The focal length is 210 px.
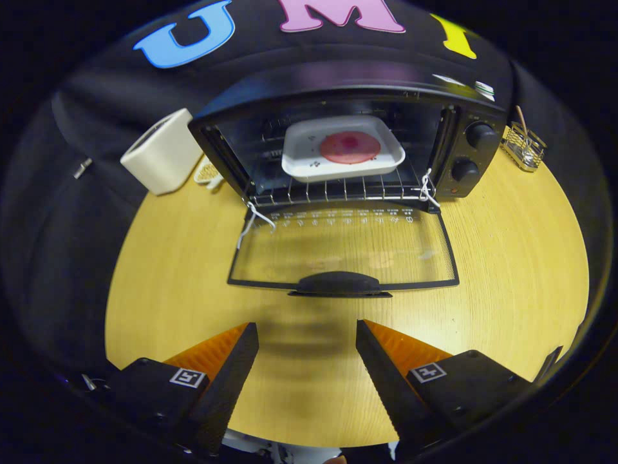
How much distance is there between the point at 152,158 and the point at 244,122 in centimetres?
24.5

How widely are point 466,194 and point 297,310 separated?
0.967ft

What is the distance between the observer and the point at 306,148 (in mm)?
259

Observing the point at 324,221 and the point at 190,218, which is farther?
the point at 190,218

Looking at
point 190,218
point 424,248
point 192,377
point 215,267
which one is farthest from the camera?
point 190,218

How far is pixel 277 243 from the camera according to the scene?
0.957 ft

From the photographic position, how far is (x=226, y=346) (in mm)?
103

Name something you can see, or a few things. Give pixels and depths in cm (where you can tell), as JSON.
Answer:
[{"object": "door handle", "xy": [340, 282], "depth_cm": 21.7}, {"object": "toaster oven", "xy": [340, 138], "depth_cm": 25.5}, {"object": "table", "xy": [507, 270]}, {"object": "rack", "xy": [340, 188], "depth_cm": 25.5}, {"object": "boxy appliance", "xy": [163, 153], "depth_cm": 34.2}, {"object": "small wire basket", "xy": [523, 147]}]

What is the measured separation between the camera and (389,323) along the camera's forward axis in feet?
0.679

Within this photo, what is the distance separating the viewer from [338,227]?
0.923 feet

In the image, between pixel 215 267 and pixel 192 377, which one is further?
pixel 215 267

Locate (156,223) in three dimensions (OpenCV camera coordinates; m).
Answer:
(-0.357, -0.026, 0.402)

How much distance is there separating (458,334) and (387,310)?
0.334ft

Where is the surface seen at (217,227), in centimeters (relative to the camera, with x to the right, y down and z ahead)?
(-15.7, -1.1, 33.9)

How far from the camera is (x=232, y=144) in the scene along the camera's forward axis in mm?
225

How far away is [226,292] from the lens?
273 mm

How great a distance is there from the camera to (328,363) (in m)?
0.197

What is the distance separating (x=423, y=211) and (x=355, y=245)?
0.353 ft
